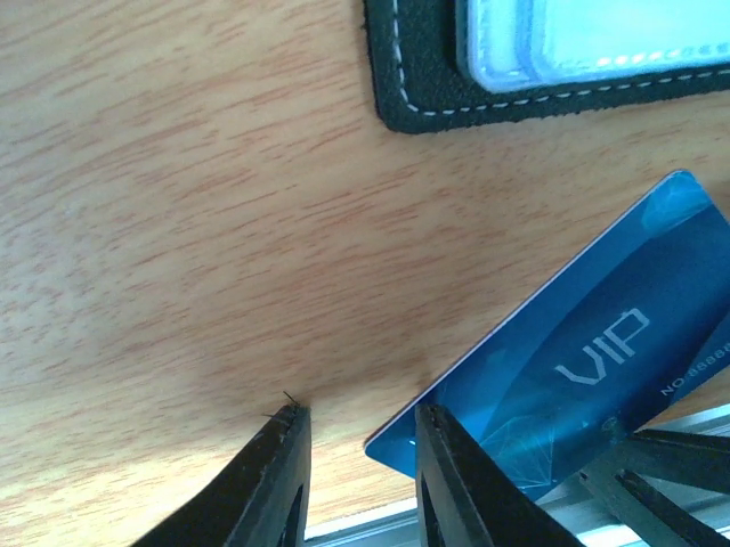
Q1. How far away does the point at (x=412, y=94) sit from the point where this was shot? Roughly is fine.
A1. 6 centimeters

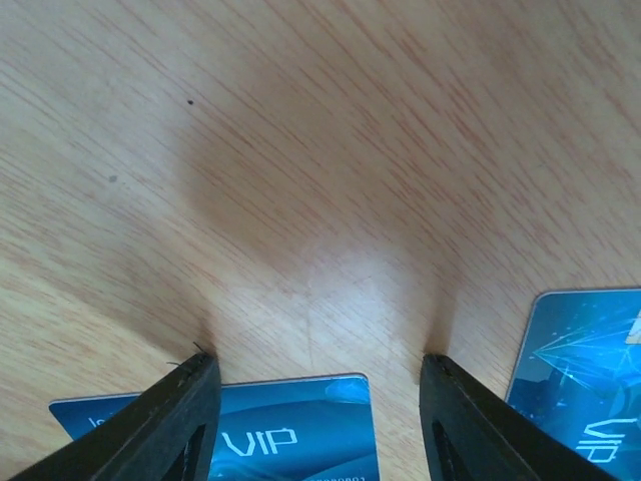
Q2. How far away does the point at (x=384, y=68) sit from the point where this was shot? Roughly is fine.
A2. 6 centimeters

